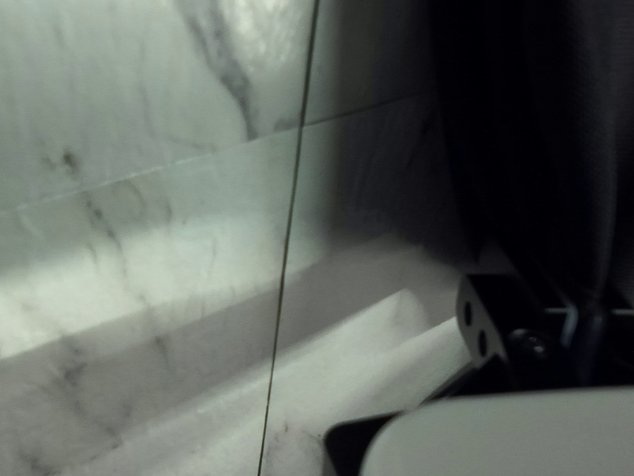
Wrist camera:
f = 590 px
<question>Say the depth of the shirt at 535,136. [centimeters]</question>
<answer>12.3 cm</answer>
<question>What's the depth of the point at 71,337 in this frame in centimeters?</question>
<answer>12.4 cm</answer>
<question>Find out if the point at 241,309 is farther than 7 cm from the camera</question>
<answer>yes</answer>
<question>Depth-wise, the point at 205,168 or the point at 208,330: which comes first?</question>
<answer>the point at 205,168</answer>
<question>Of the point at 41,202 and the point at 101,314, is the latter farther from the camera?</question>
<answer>yes</answer>
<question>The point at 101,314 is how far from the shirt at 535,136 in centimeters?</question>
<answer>9.8 cm</answer>
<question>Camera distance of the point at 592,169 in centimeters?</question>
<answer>11.9 cm</answer>
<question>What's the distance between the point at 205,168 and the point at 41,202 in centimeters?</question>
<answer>3.2 cm</answer>
